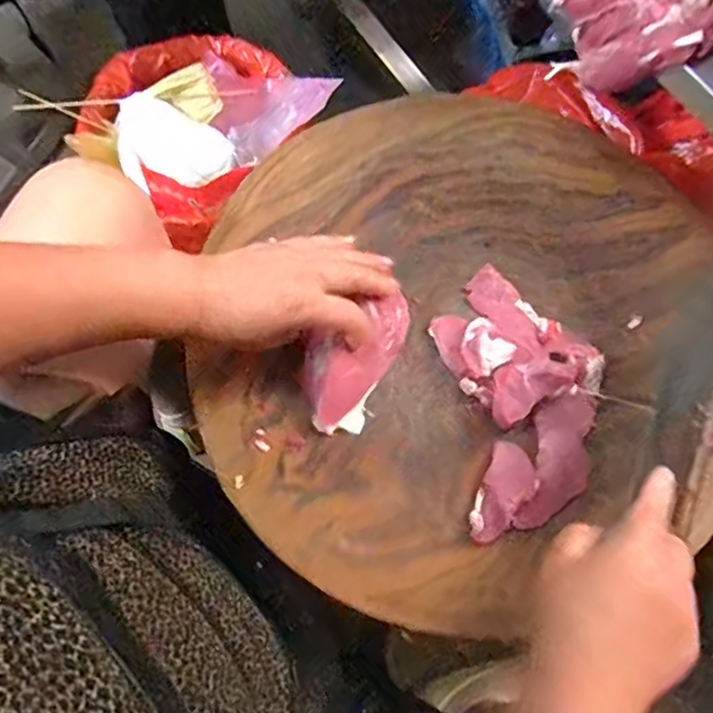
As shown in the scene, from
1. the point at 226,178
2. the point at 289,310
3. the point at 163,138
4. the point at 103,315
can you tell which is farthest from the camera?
the point at 163,138

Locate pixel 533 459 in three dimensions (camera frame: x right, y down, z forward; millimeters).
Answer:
(133, 77, 464)

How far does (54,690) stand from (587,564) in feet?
0.88

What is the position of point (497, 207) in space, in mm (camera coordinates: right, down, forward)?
(125, -133, 551)

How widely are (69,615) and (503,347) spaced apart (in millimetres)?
346

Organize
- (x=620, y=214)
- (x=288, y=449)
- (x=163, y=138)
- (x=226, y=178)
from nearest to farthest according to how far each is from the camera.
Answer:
(x=288, y=449), (x=620, y=214), (x=226, y=178), (x=163, y=138)

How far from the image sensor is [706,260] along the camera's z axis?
521 mm

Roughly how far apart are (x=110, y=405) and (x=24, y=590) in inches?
9.35

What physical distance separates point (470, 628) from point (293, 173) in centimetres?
39.9

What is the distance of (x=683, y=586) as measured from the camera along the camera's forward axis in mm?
349

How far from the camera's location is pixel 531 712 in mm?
312

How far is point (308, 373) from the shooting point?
47.4cm

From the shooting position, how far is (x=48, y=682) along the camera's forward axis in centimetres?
23.3

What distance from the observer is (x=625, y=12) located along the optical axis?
17.85 inches

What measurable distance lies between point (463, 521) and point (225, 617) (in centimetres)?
17.9

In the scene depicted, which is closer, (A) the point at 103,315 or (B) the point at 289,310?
(A) the point at 103,315

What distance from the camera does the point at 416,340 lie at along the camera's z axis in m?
0.51

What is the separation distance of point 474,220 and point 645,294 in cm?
15.8

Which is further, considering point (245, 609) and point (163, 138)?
point (163, 138)

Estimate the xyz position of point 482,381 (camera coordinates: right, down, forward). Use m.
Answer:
(0.099, 0.019, 0.483)

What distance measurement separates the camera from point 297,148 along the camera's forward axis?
564 millimetres

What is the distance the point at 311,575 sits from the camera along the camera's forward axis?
1.478 ft
